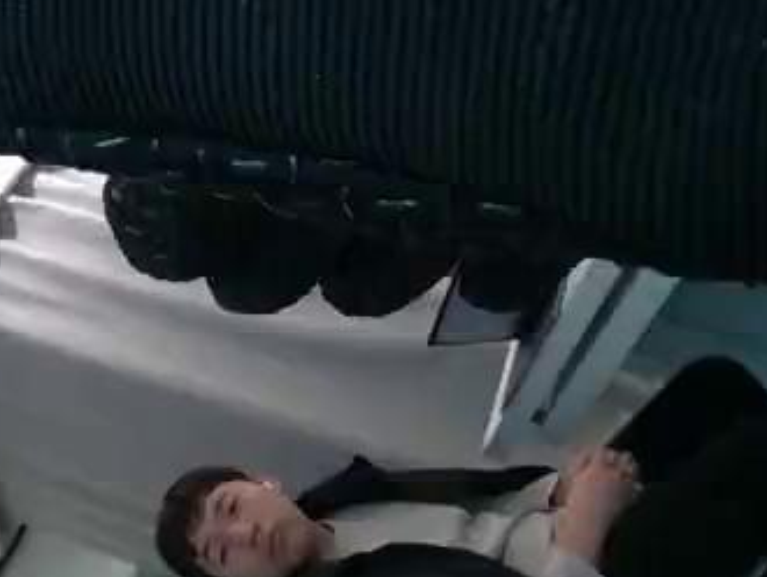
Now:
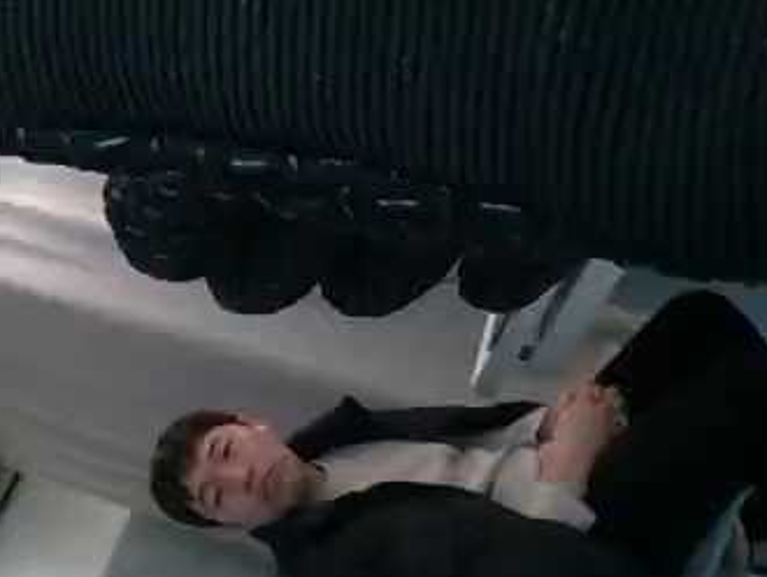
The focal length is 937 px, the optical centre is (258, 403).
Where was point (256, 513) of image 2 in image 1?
[262, 571]
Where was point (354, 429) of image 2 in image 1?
[364, 489]
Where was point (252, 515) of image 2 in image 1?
[257, 573]
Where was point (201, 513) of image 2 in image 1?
[205, 569]
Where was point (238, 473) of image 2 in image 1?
[243, 530]
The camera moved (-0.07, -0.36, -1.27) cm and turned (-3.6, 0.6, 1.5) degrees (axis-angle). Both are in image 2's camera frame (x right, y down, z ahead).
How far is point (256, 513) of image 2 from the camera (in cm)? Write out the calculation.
Same point in image 1: (262, 571)
Lens distortion: small
With the camera's turn undone = (262, 571) rotated by (3.6, -0.6, -1.5) degrees = (256, 511)
Disparity in y = 511 - 513 = -2 px, too small to triangulate
Depth ≈ 135.0 cm
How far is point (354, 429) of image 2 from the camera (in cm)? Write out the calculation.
Same point in image 1: (364, 489)
Lens distortion: small
With the camera's turn undone = (364, 489) rotated by (3.6, -0.6, -1.5) degrees = (355, 427)
Disparity in y = 427 - 429 = -2 px, too small to triangulate
Depth ≈ 147.9 cm
